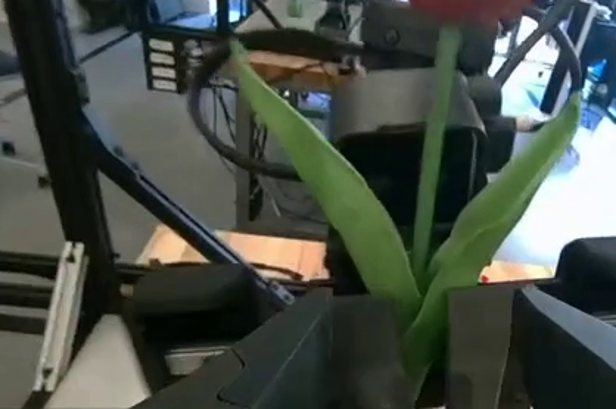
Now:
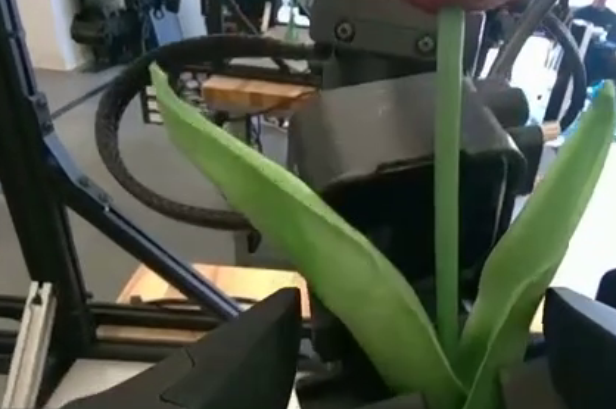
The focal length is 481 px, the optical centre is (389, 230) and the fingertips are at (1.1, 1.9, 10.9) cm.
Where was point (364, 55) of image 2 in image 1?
[401, 52]
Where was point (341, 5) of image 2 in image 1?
[389, 17]
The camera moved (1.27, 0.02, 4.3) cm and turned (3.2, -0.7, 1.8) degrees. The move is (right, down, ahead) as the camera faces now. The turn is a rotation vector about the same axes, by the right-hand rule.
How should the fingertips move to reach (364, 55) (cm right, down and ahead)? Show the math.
Match in image 1: (401, 52)
Lens distortion: small
With the camera's turn undone = (401, 52) rotated by (-3.2, 0.7, -1.8) degrees = (402, 82)
Parallax in x = 402 − 364 = 38 px
Pixels from centre = 402 − 389 = 13 px
Depth = (focal length × move right − pixels from centre × move ahead) / parallax = (481 × 1.27 − 13 × 4.3) / 38 = (610.87 − 55.9) / 38 = 554.97 / 38 = 14.6 cm
Right of the camera = (x − centre x) × depth / focal length = (364 − 389) × 14.6 / 481 = -0.8 cm
Down from the camera = (y − centre y) × depth / focal length = (55 − 230) × 14.6 / 481 = -5.3 cm
From the fingertips = (right, down, depth) − fingertips = (-0.8, -5.3, 14.6) − (1.1, 1.9, 10.9) = (-1.9, -7.2, 3.7) cm
Would closing now pinch that exact spot? no
